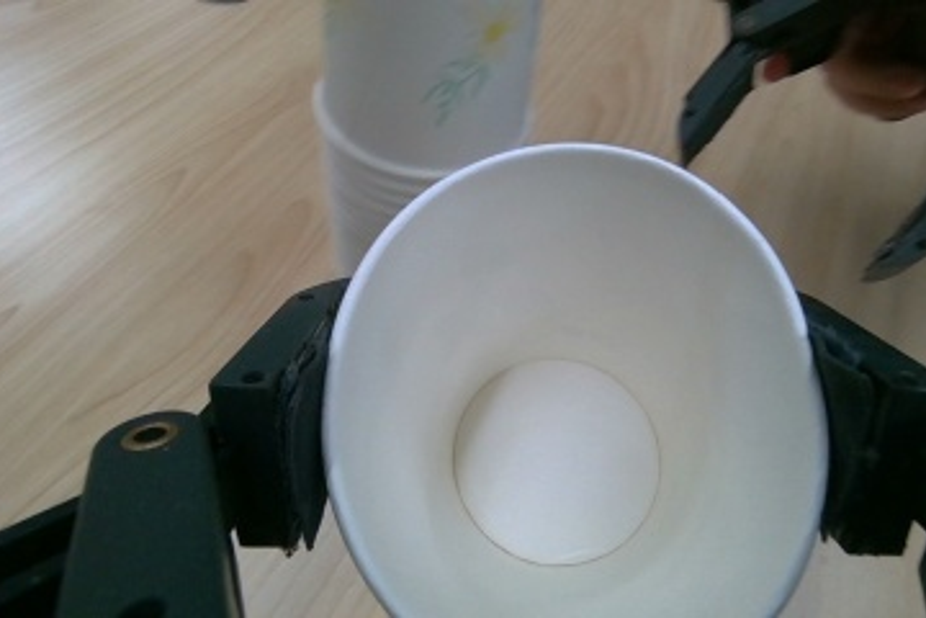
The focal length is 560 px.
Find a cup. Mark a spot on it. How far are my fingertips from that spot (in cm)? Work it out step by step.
Where the fingertips would meet: pixel (538, 319), depth ≈ 11.2 cm
Cup: pixel (574, 428), depth ≈ 12.5 cm
Forward = object depth − fingertip depth = 12.5 − 11.2 = 1.3 cm
Right of the fingertips ≈ 0.9 cm
Down from the fingertips ≈ 2.5 cm
Distance = √(forward² + right² + down²) = √(1.3² + 0.9² + 2.5²) = 3.0 cm
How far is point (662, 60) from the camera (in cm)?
41.1
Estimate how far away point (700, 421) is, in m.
0.098
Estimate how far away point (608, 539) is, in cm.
11.1
